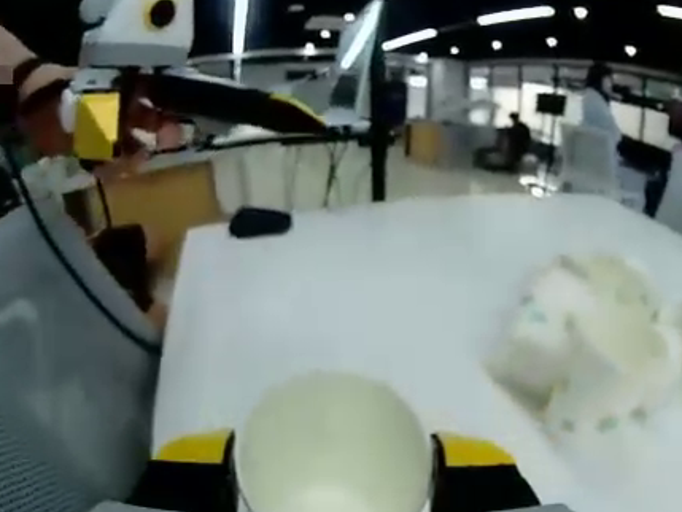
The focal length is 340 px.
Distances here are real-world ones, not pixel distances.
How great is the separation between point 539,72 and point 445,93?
181.4 centimetres

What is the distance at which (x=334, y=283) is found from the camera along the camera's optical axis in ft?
1.168

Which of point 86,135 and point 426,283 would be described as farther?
point 426,283

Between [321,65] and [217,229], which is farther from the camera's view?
[321,65]

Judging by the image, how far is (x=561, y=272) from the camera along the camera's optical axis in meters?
0.237

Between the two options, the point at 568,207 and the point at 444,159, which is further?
the point at 444,159

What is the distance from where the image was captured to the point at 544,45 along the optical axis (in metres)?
4.158

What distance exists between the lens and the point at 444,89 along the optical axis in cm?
528.8

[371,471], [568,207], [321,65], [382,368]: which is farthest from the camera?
[321,65]

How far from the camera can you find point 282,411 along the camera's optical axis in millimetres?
107

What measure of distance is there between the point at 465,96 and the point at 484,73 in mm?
595

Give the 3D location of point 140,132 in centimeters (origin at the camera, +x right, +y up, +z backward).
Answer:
(-14.4, 9.4, -20.3)

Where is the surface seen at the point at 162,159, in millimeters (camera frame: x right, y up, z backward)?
(-956, 543, -1603)

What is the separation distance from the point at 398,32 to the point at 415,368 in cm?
628.7

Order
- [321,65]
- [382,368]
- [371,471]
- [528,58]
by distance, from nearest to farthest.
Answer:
[371,471]
[382,368]
[528,58]
[321,65]

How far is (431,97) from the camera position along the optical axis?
17.583ft

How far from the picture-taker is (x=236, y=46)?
198.11 inches

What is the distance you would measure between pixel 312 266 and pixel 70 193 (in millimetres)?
1971

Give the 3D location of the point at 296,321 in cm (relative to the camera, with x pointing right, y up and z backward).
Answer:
(-4.0, -5.9, -29.5)

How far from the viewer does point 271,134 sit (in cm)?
54.3

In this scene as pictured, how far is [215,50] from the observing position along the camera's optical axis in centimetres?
504.0

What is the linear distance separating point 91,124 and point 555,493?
1.042 ft

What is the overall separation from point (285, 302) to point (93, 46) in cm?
27.8
